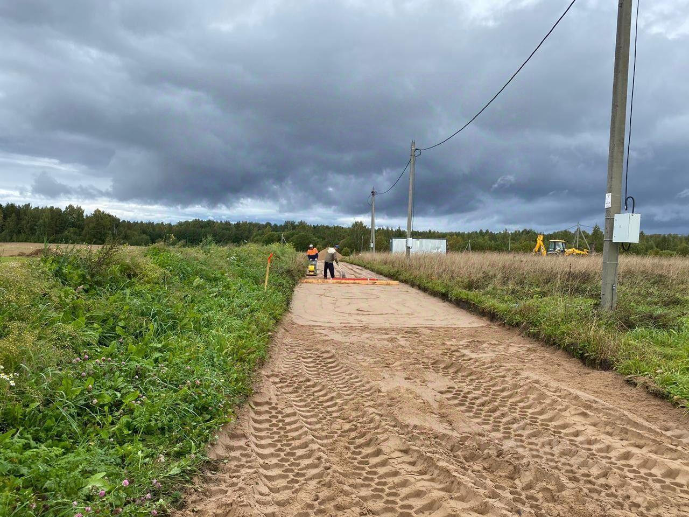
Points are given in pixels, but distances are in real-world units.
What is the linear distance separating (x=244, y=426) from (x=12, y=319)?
2520 millimetres

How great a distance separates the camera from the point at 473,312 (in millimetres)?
10336

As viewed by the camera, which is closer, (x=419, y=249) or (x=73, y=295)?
(x=73, y=295)

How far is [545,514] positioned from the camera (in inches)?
107

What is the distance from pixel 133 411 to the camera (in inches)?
138

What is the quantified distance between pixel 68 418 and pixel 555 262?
1537cm

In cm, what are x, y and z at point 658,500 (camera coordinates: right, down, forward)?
(211, 162, 291)

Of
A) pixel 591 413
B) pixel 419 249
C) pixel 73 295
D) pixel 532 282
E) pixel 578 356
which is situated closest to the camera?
pixel 591 413

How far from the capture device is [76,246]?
684cm

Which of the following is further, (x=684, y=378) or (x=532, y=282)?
(x=532, y=282)

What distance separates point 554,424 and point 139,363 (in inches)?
157

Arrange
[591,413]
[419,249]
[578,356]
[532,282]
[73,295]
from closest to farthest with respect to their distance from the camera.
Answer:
[591,413] → [73,295] → [578,356] → [532,282] → [419,249]

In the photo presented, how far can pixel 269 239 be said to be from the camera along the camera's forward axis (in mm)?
45656

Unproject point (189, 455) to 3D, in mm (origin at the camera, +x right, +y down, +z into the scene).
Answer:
(-1122, 1430, 3137)

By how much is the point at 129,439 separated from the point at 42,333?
1.62 metres

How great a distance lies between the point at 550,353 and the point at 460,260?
1084 centimetres

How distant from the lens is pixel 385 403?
4.52 meters

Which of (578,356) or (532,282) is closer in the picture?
(578,356)

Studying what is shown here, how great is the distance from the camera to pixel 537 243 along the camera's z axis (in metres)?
32.5

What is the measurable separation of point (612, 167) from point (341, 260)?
36.4 m

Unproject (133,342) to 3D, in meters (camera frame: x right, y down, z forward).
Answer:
(-2.32, 0.93, 4.77)

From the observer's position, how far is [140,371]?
404 centimetres

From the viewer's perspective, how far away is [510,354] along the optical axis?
6.60 metres
